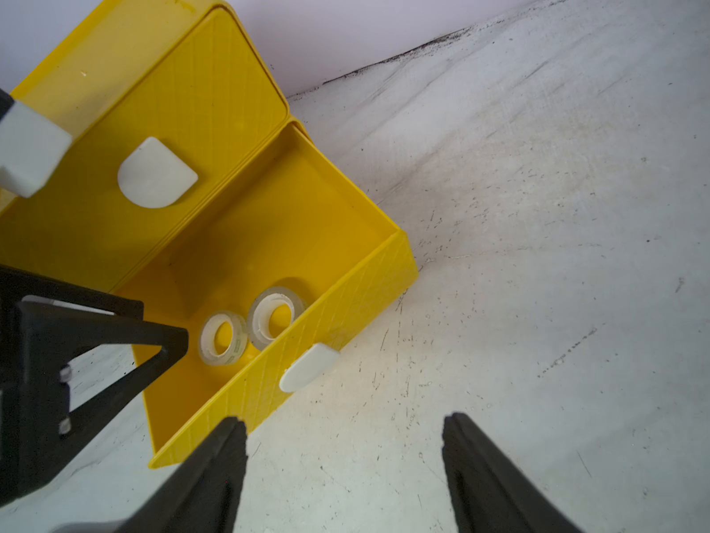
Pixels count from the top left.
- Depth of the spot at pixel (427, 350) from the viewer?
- Roughly 26.7 cm from the viewpoint.
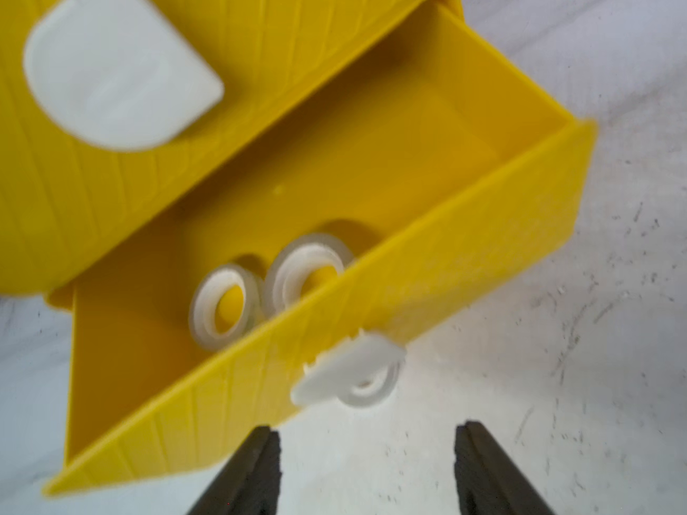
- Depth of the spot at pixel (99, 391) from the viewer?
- Roughly 14.2 cm from the viewpoint.
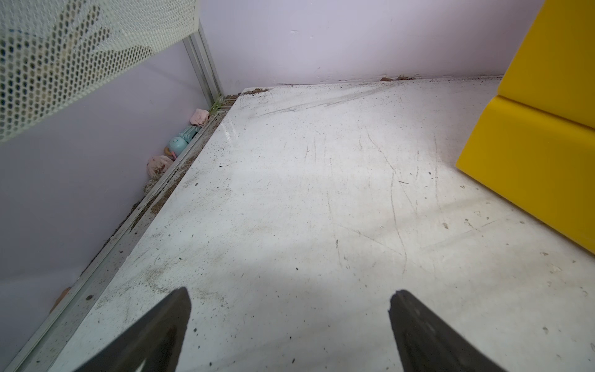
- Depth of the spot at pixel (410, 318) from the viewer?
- Roughly 8.5 cm from the viewpoint.
